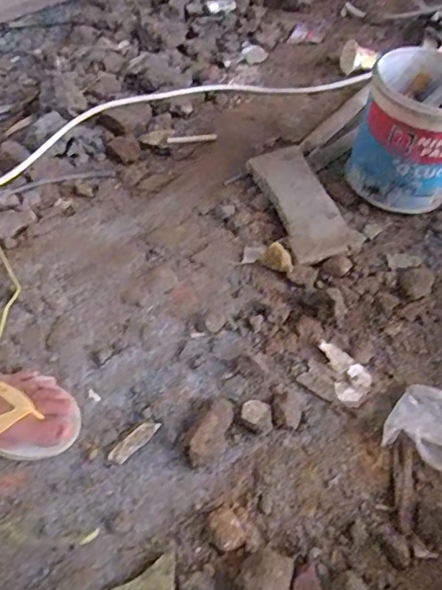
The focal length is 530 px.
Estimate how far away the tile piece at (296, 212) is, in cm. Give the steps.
Opposite edges: (276, 150), (331, 257)
Real size ≈ 20.2 cm
Size in the image = sqrt((331 - 276)^2 + (257 - 150)^2) = 120 px
Distance = focal length * real size / size in the image = 530 * 20.2 / 120 = 89.2 cm
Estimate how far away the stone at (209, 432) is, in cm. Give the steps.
Opposite edges: (230, 401), (189, 465)
Real size ≈ 8.5 cm
Size in the image = sqrt((230 - 189)^2 + (465 - 401)^2) = 76 px
Distance = focal length * real size / size in the image = 530 * 8.5 / 76 = 59.3 cm
